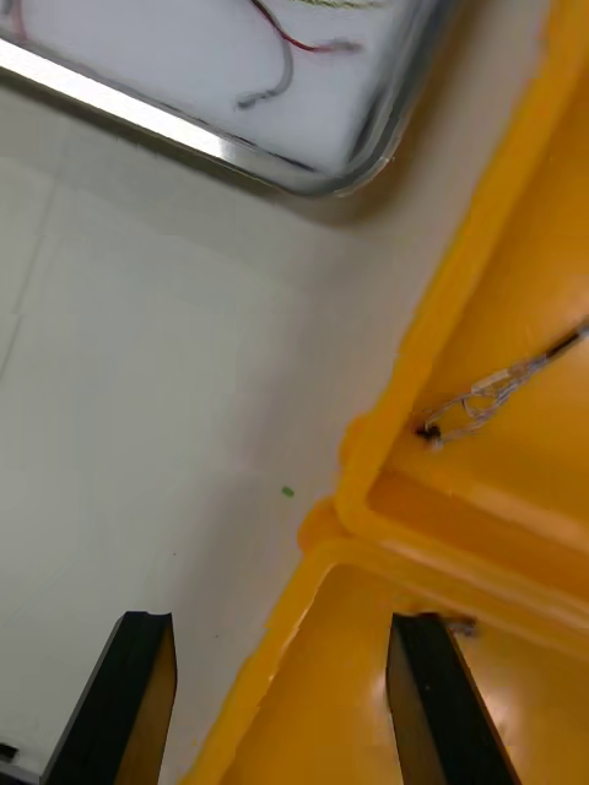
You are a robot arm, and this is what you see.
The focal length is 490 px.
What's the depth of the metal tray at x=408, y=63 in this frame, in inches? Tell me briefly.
Relative to the camera, the metal tray at x=408, y=63 sits at a depth of 9.7 inches.
